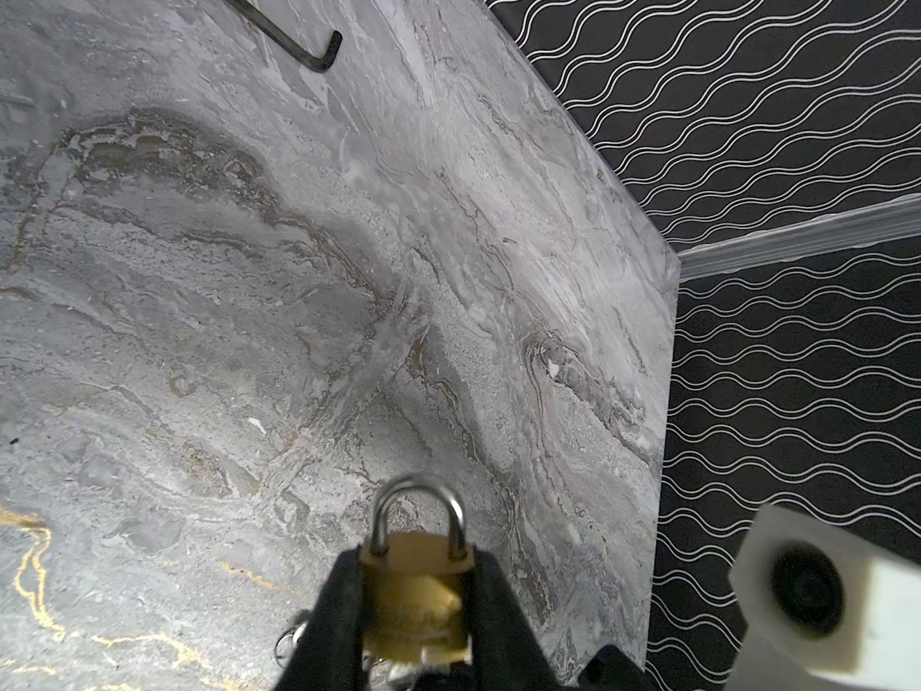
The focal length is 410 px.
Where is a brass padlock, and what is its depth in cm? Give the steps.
Pixel: (416, 565)
Opposite edges: (364, 569), (471, 569)
Size in the image = 471 − 364 = 107 px
Actual size ≈ 2.2 cm
Distance from the camera = focal length × actual size ÷ size in the image = 410 × 2.2 ÷ 107 = 8.4 cm
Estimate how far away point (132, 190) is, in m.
0.241
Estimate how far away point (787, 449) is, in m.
0.556
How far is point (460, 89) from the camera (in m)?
0.419
